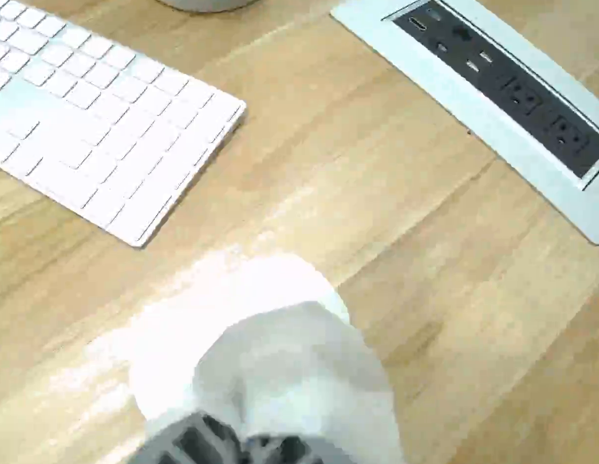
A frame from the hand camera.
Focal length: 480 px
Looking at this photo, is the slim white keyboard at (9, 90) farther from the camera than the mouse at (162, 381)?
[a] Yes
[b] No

[a] Yes

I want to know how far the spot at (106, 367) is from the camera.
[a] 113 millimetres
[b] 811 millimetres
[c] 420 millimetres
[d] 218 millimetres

[d] 218 millimetres

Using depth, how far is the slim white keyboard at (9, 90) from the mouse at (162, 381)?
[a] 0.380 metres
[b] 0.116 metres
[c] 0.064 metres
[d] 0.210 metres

[d] 0.210 metres

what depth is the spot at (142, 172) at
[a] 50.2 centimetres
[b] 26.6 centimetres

[b] 26.6 centimetres

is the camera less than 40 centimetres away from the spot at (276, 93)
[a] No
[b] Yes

[b] Yes

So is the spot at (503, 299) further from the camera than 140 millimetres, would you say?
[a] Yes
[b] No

[a] Yes

